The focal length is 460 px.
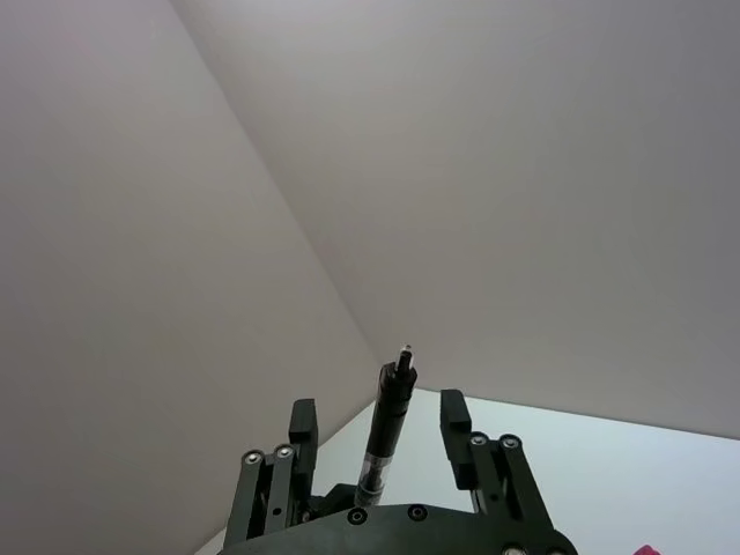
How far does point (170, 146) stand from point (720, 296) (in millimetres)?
899

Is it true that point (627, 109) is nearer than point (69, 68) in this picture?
Yes

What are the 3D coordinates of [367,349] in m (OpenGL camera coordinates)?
(-0.002, -0.163, -1.033)

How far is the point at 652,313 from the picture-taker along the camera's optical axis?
0.446 m

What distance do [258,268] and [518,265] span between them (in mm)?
585

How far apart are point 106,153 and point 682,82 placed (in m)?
0.874

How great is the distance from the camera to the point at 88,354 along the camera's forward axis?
2.585ft

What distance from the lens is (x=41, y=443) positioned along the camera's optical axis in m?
0.744

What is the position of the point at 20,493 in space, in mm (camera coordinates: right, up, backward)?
(-559, -346, -726)

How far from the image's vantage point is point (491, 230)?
21.55 inches

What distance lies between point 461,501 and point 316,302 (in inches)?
21.61

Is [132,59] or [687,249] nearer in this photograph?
[687,249]

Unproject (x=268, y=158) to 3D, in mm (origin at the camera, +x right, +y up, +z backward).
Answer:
(-196, 235, -899)

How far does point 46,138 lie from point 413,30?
2.230 ft

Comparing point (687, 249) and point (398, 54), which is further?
point (398, 54)

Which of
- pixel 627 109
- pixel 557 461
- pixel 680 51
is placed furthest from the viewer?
pixel 557 461

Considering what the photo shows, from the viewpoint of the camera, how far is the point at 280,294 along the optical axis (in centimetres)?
98.0

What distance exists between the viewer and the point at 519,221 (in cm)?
50.9

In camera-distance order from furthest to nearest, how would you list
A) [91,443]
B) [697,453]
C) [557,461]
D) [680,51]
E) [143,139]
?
[143,139] → [91,443] → [557,461] → [697,453] → [680,51]

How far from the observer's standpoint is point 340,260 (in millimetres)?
884

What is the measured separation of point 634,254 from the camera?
0.429 metres

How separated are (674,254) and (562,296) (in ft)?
0.442

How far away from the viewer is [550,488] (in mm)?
522
